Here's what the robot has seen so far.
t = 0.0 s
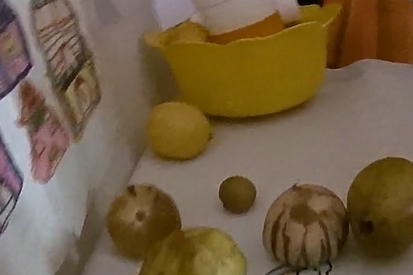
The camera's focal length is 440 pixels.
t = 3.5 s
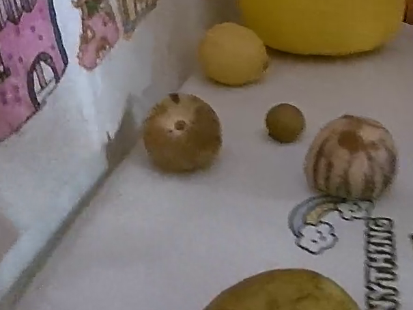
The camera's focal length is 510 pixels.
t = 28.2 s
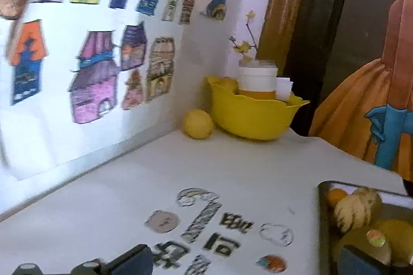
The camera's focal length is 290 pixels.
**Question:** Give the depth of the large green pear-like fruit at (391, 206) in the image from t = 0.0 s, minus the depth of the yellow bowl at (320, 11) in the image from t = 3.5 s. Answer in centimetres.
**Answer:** -21.4 centimeters.

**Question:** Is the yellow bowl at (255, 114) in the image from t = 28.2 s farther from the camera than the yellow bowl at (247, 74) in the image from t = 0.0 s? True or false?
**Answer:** True.

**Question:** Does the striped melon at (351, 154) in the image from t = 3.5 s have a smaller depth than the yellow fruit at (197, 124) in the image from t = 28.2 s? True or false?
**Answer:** True.

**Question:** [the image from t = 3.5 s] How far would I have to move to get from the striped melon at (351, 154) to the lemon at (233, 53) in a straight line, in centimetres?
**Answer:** 19.0 centimeters.

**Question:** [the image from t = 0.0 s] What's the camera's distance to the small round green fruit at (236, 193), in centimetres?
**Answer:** 31.4 centimeters.

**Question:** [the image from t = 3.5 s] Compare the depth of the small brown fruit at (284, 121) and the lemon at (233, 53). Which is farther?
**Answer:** The lemon.

